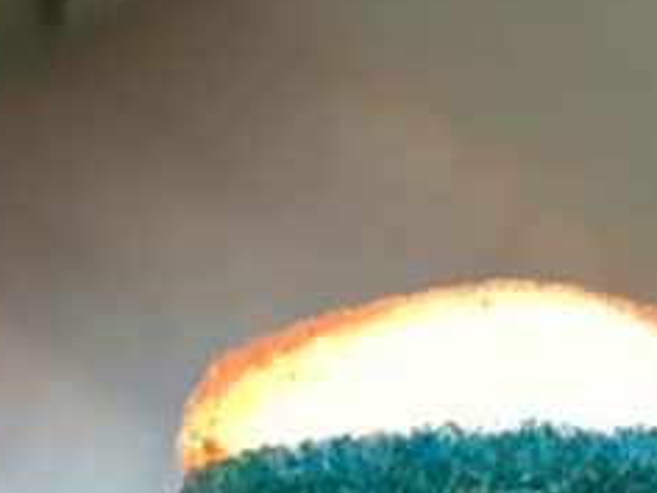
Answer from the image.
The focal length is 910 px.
Camera-wise, the surface at (84, 302) or the surface at (541, 488), which is closer?
1) the surface at (84, 302) 2) the surface at (541, 488)
2)
How far is the surface at (327, 1) to the surface at (157, 40)?
1) 0.065 m 2) 0.106 m
2)
What depth would a depth sensor at the camera report for the surface at (265, 188)?
1) 1.987 m 2) 0.979 m 3) 0.482 m 4) 0.238 m
3)
What's the depth to the surface at (143, 316)?
1) 0.757 m 2) 0.429 m 3) 0.242 m
2)
the depth at the surface at (118, 410)?
1) 0.704 m 2) 0.129 m 3) 0.228 m 4) 0.400 m
4)
what is distance of the surface at (157, 40) to the camera
1) 0.143 m 2) 0.074 m 3) 0.275 m 4) 0.529 m
4)
what is distance of the surface at (327, 1) to the camera
1) 1.171 m 2) 0.571 m
2)
